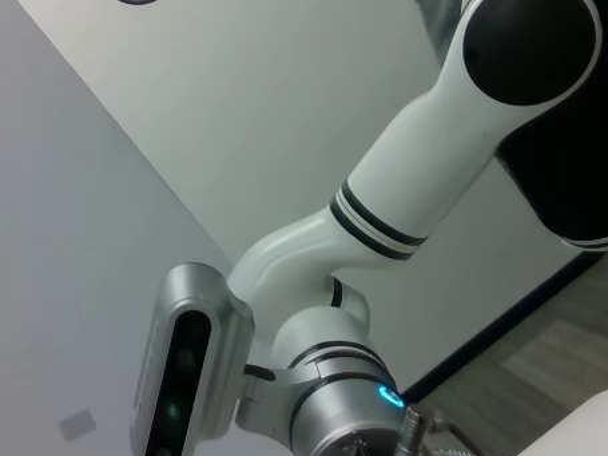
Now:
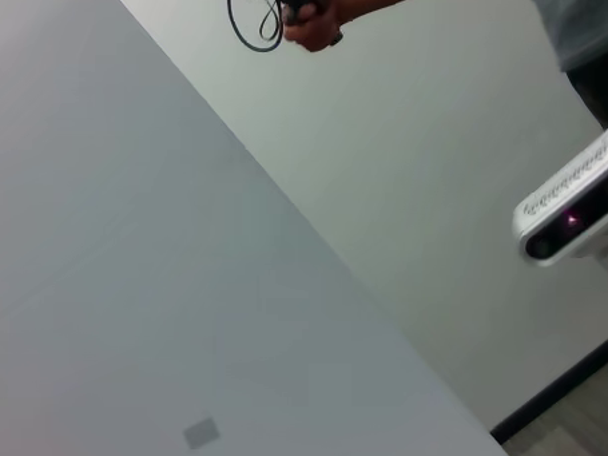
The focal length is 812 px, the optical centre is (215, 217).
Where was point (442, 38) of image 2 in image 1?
[337, 34]
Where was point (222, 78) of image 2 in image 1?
[119, 64]
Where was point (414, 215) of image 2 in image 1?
[307, 207]
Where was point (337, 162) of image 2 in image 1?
[233, 153]
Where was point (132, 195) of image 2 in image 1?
[10, 182]
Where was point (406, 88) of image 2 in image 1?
[301, 83]
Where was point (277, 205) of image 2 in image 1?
[158, 195]
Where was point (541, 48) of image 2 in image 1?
[429, 49]
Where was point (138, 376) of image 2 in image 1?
[12, 368]
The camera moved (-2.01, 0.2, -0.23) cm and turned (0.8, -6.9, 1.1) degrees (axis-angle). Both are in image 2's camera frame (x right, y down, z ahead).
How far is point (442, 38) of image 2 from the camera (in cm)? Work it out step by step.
Match in image 1: (337, 34)
Lens distortion: small
Corrected for the turn = (337, 34) rotated by (-0.8, 6.9, -1.1) degrees = (435, 38)
Disparity in x = 435 - 442 = -7 px, too small to triangulate
Depth by eye ≈ 243.1 cm
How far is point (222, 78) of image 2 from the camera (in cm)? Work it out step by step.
Match in image 1: (119, 64)
Lens distortion: small
Corrected for the turn = (119, 64) rotated by (-0.8, 6.9, -1.1) degrees = (215, 78)
Disparity in x = 215 - 222 = -7 px, too small to triangulate
Depth by eye ≈ 240.4 cm
